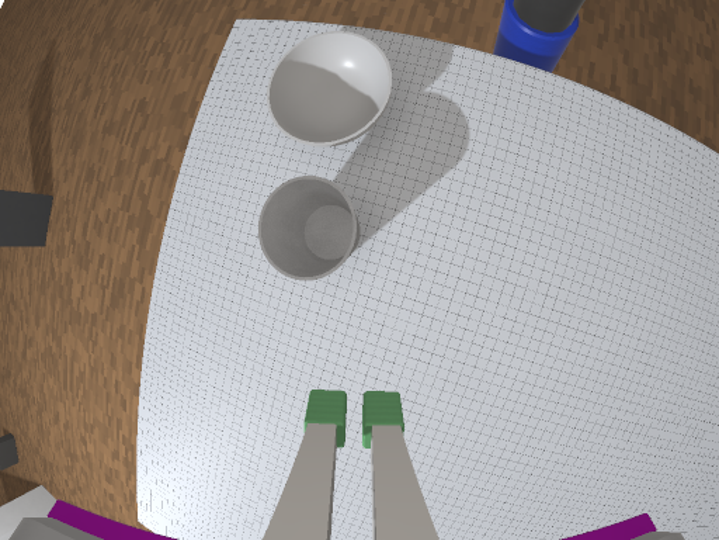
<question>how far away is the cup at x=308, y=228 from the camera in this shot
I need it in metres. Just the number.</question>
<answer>0.397</answer>
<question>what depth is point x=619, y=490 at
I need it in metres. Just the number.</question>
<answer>0.333</answer>
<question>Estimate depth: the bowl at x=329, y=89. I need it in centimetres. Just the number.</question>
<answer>38.5</answer>
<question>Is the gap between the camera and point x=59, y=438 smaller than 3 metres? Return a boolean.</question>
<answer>True</answer>
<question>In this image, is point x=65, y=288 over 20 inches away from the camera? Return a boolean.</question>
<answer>True</answer>
